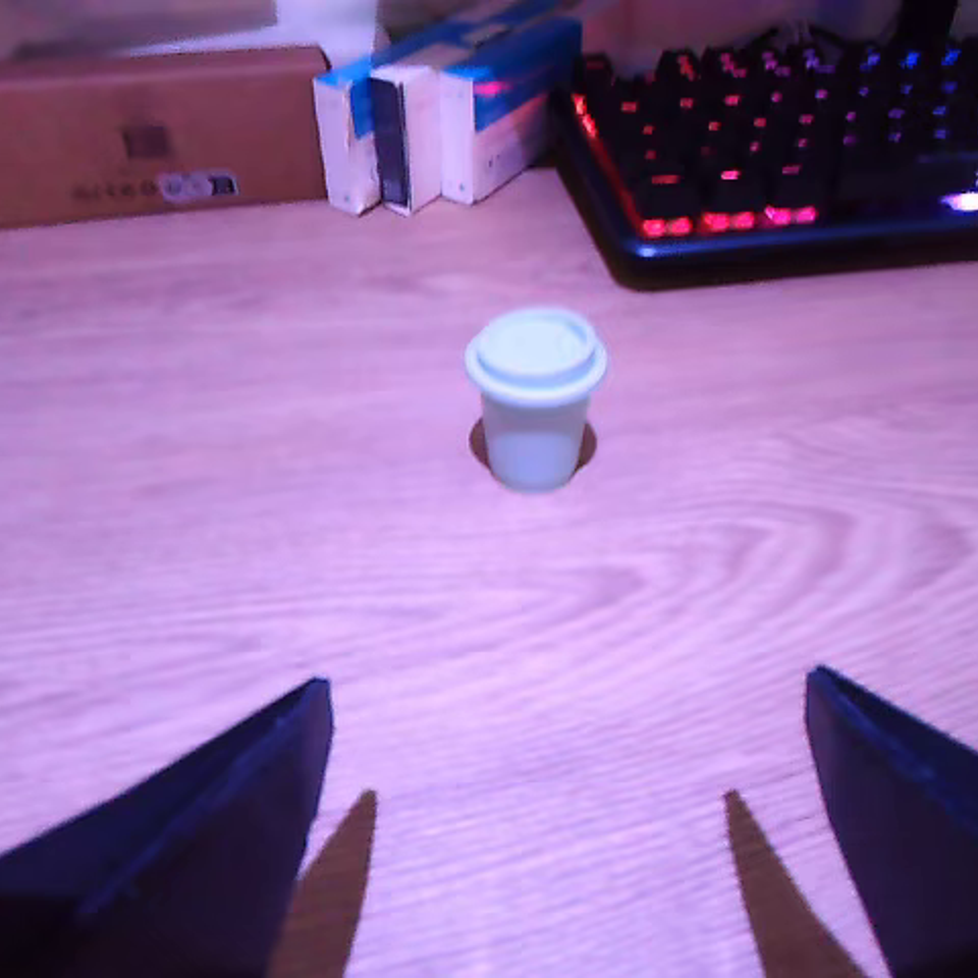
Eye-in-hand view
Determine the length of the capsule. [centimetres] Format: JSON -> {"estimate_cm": 4.8}
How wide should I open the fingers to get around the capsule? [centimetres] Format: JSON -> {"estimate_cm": 3.1}
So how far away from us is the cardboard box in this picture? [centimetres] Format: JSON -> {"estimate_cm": 35.1}
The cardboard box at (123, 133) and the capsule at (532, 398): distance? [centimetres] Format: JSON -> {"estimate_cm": 22.9}
